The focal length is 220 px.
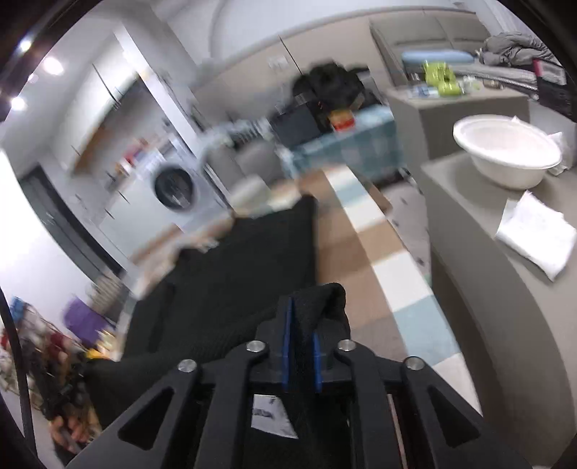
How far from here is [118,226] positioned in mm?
2349

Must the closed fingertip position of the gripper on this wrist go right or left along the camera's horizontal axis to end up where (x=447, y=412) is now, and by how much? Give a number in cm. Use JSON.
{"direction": "right", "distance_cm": 4.6}

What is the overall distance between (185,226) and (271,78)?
197.3cm

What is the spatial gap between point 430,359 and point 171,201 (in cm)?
249.2

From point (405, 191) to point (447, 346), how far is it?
1.018 meters

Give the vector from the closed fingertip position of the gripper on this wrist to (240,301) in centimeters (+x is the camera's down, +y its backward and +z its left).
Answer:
(3.4, -16.6, 8.0)

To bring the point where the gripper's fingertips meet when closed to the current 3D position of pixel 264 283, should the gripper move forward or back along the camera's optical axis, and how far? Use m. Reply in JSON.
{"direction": "forward", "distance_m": 0.167}

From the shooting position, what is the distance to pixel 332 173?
1.544ft

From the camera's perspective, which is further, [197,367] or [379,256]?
[379,256]

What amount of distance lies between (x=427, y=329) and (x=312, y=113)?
3.531 feet

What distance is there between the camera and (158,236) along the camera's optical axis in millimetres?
2498

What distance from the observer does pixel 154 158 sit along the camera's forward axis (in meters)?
1.775

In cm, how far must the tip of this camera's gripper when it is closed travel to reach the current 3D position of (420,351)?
12.4

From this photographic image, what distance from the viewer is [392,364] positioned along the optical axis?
0.069 meters

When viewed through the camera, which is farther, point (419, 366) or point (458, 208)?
point (458, 208)

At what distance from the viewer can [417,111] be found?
1.468 ft

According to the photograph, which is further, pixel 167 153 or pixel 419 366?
pixel 167 153

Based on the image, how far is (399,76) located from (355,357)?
2.964 m

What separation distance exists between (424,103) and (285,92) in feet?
7.271

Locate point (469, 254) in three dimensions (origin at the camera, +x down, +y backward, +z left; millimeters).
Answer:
(5, -193, -190)

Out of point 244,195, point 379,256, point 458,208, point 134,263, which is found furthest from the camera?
point 134,263

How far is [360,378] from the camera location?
2.44 inches

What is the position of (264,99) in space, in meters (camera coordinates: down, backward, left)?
(-1.717, -2.099, 0.373)

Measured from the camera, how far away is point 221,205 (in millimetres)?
2215

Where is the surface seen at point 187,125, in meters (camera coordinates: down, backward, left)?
(-1.193, -1.691, 1.048)

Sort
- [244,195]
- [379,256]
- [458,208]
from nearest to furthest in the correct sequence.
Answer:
[458,208] < [379,256] < [244,195]

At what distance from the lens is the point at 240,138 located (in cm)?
174.9
